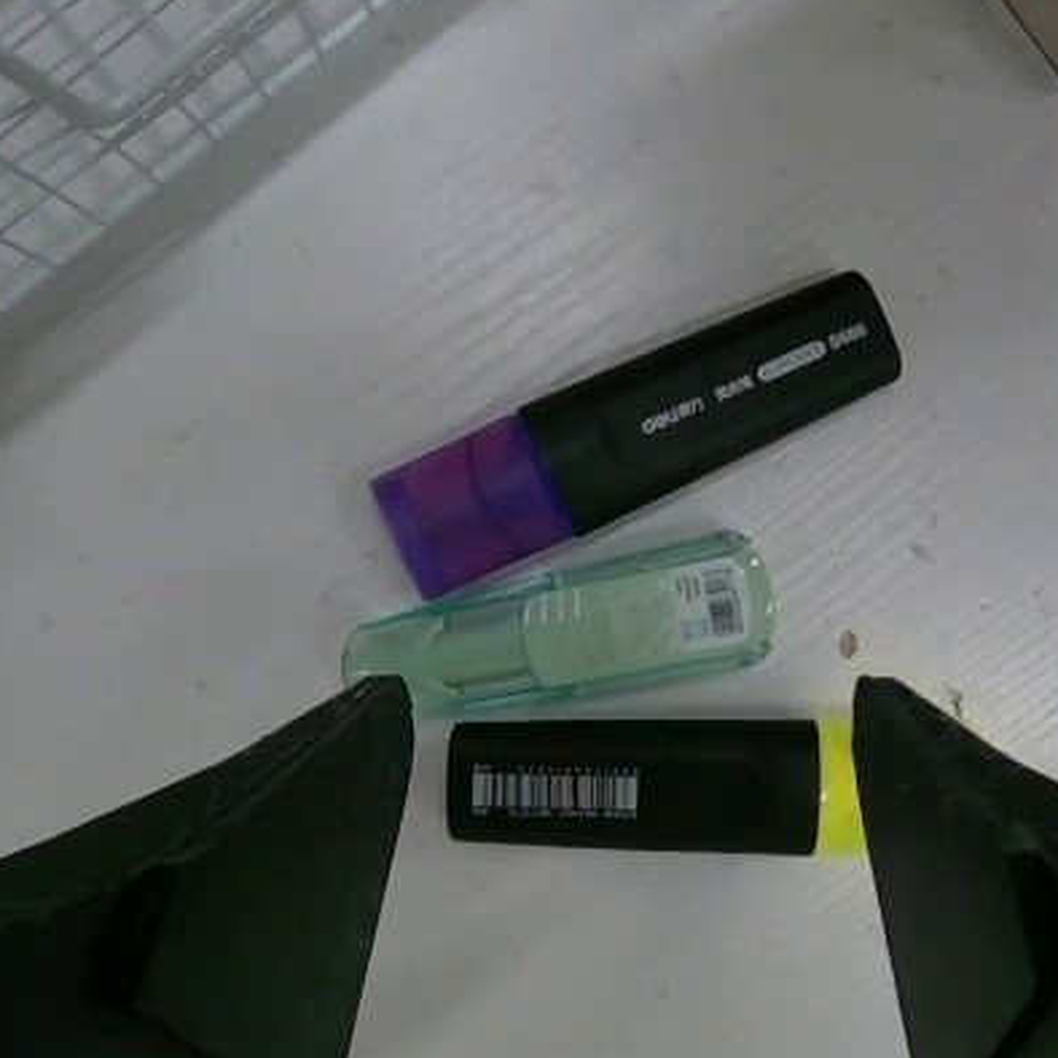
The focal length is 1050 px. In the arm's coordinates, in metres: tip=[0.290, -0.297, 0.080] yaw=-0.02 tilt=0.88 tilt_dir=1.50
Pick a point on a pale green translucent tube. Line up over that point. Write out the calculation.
Pale green translucent tube: at (678, 610)
Where the gripper would land: (618, 664)
Error right in the image: about 0.012 m
Error up in the image: about 0.010 m
Image right, in the arm's axes = (cos(yaw), sin(yaw)) = (cos(-0.02), sin(-0.02)) = (1.000, -0.020)
Image up, in the arm's axes = (-sin(yaw), cos(yaw)) = (0.020, 1.000)
Move = error right * image right + error up * image up = 0.012 * (1.000, -0.020) + 0.010 * (0.020, 1.000) = (0.012, 0.010) m
New position = tip + move = (0.290, -0.297) + (0.012, 0.010) = (0.302, -0.287) m
Length of the move = sqrt(0.012^2 + 0.010^2) = 0.016 m
Already lined up (within 0.02 m)? 0.016 < 0.02, so yes
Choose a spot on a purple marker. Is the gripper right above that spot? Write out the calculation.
Purple marker: at (608, 447)
Where the gripper would land: (618, 664)
Error right in the image: about -0.002 m
Error up in the image: about 0.041 m
Image right, in the arm's axes = (cos(yaw), sin(yaw)) = (cos(-0.02), sin(-0.02)) = (1.000, -0.020)
Image up, in the arm's axes = (-sin(yaw), cos(yaw)) = (0.020, 1.000)
Move = error right * image right + error up * image up = -0.002 * (1.000, -0.020) + 0.041 * (0.020, 1.000) = (-0.001, 0.041) m
New position = tip + move = (0.290, -0.297) + (-0.001, 0.041) = (0.289, -0.256) m
Length of the move = sqrt((-0.001)^2 + 0.041^2) = 0.041 m
Lined up (within 0.02 m)? 0.041 >= 0.02, so no
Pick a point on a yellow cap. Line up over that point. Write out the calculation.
Yellow cap: at (833, 825)
Where the gripper would land: (618, 664)
Error right in the image: about 0.043 m
Error up in the image: about -0.033 m
Image right, in the arm's axes = (cos(yaw), sin(yaw)) = (cos(-0.02), sin(-0.02)) = (1.000, -0.020)
Image up, in the arm's axes = (-sin(yaw), cos(yaw)) = (0.020, 1.000)
Move = error right * image right + error up * image up = 0.043 * (1.000, -0.020) + (-0.033) * (0.020, 1.000) = (0.042, -0.034) m
New position = tip + move = (0.290, -0.297) + (0.042, -0.034) = (0.332, -0.331) m
Length of the move = sqrt(0.042^2 + (-0.034)^2) = 0.054 m
Already lined up (within 0.02 m)? 0.054 >= 0.02, so no
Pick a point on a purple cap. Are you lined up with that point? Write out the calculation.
Purple cap: at (471, 508)
Where the gripper would land: (618, 664)
Error right in the image: about -0.028 m
Error up in the image: about 0.029 m
Image right, in the arm's axes = (cos(yaw), sin(yaw)) = (cos(-0.02), sin(-0.02)) = (1.000, -0.020)
Image up, in the arm's axes = (-sin(yaw), cos(yaw)) = (0.020, 1.000)
Move = error right * image right + error up * image up = -0.028 * (1.000, -0.020) + 0.029 * (0.020, 1.000) = (-0.027, 0.030) m
New position = tip + move = (0.290, -0.297) + (-0.027, 0.030) = (0.263, -0.267) m
Length of the move = sqrt((-0.027)^2 + 0.030^2) = 0.040 m
Lined up (within 0.02 m)? 0.040 >= 0.02, so no
